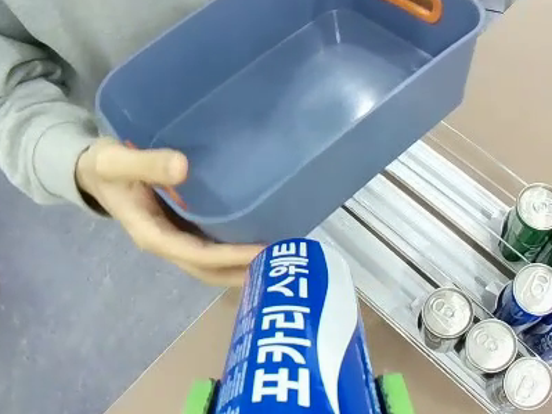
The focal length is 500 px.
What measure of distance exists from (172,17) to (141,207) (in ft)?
0.803

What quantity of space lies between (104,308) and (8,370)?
0.513 metres

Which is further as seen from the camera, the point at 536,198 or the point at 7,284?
the point at 7,284

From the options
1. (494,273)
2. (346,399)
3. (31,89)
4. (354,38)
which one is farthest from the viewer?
(494,273)

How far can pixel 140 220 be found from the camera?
0.340m

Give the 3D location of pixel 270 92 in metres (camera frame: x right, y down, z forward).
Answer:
(-0.006, -0.111, 0.473)

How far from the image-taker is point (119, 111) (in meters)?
0.416

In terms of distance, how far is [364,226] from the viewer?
643 mm

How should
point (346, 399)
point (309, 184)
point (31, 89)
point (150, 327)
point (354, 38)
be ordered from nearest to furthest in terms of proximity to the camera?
1. point (346, 399)
2. point (309, 184)
3. point (31, 89)
4. point (354, 38)
5. point (150, 327)

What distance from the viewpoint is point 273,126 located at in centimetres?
45.6

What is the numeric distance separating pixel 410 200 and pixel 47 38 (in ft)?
1.561

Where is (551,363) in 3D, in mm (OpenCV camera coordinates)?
(321, 178, 498)

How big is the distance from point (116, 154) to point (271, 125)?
179mm

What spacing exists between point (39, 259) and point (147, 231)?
1.762m

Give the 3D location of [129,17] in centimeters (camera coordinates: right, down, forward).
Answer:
(-14.8, -19.2, 46.3)

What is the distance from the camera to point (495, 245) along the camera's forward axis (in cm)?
58.8

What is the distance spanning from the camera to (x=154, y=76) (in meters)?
0.424

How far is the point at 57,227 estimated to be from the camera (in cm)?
189.8

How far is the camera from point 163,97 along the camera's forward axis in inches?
17.62

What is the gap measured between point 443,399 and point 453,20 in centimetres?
42.0

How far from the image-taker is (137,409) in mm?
626

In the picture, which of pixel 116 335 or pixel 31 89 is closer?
pixel 31 89
